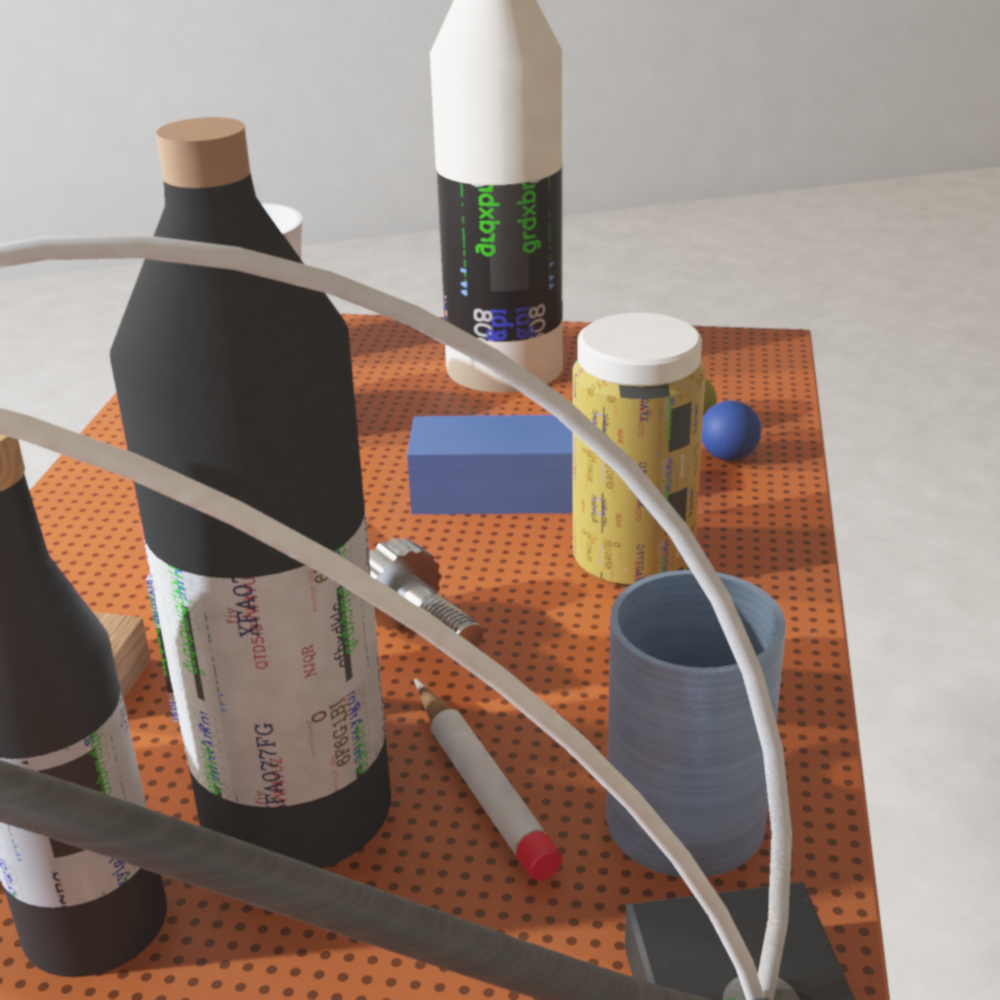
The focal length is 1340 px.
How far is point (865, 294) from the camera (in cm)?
295.4
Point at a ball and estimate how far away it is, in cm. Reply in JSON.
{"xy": [731, 430], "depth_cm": 85.8}
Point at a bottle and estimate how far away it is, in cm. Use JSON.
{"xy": [290, 454], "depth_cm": 48.3}
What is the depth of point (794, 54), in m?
3.401
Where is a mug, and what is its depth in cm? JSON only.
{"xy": [689, 719], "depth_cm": 53.0}
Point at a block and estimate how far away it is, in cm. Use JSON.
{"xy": [490, 465], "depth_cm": 81.7}
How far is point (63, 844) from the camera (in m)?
0.501
